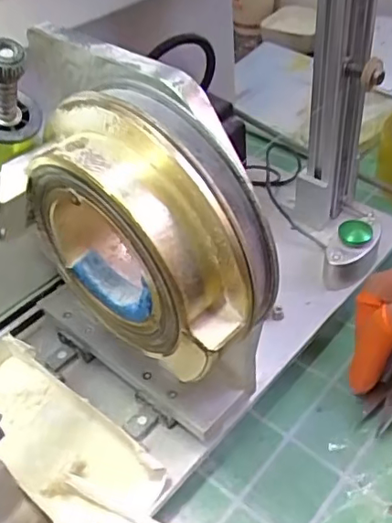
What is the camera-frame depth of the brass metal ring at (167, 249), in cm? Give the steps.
Opposite edges: (56, 106), (255, 326)
Actual size across the view ≈ 11.8 cm
Size in pixels = √((255 - 56)² + (326 - 106)²) = 297 px
Focal length ≈ 560 px
Distance from the camera = focal length · actual size / size in pixels = 560 · 11.8 / 297 = 22.2 cm
